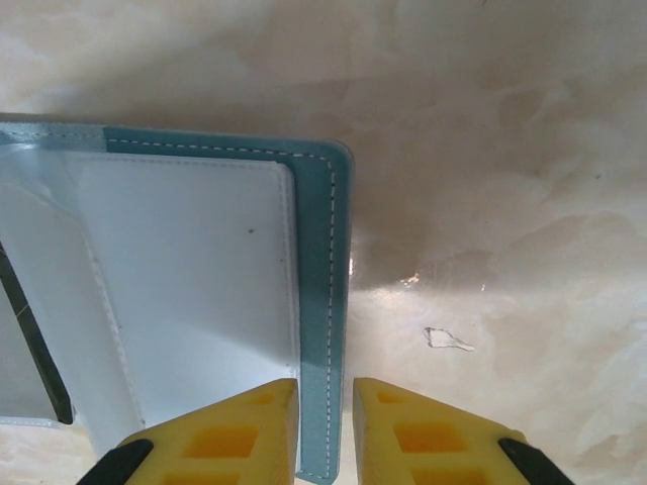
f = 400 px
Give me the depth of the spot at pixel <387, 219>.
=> It's about 10.3 cm away.
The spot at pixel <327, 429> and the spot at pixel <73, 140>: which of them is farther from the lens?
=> I'd go with the spot at pixel <327, 429>.
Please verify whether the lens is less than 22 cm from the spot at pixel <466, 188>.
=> yes
